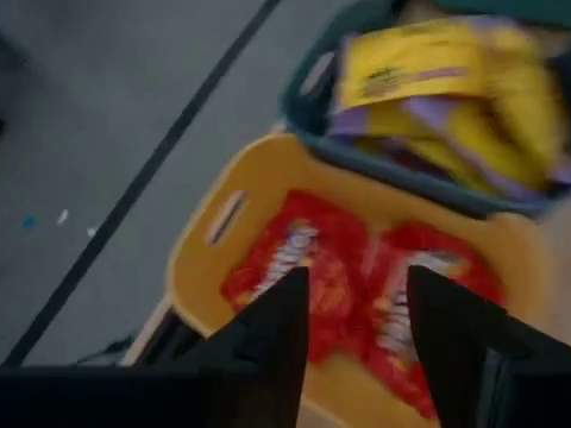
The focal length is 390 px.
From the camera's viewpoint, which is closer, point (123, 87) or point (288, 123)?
point (288, 123)

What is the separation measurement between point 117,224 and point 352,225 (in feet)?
4.524

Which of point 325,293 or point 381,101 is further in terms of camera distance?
point 325,293

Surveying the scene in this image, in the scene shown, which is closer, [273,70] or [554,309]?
[554,309]

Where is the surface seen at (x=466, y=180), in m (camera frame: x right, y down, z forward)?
(0.086, -0.016, 0.176)

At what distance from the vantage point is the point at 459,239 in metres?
0.183

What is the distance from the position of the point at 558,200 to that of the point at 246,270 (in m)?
0.156

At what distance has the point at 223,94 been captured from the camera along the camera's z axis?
1.525 m

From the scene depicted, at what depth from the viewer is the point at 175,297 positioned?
0.182 meters

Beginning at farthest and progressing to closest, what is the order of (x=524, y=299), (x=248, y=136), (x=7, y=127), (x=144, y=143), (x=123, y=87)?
(x=7, y=127) > (x=123, y=87) > (x=144, y=143) > (x=248, y=136) > (x=524, y=299)

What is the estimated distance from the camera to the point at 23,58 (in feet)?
6.943

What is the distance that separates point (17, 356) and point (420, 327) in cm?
162.2

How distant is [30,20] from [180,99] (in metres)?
1.335

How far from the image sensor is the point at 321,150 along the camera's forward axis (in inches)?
7.62

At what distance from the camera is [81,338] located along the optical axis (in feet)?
4.239

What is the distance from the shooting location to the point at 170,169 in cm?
145.7

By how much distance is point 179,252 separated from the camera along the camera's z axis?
0.631 ft

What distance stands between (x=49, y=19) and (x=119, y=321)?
1.839 m

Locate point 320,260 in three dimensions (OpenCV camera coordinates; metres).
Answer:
(0.019, 0.026, 0.209)

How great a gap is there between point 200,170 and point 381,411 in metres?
1.295

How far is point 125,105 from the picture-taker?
66.77 inches

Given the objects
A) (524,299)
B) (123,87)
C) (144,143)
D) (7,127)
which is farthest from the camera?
(7,127)

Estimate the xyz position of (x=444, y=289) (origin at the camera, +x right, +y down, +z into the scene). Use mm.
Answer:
(36, 17, 84)
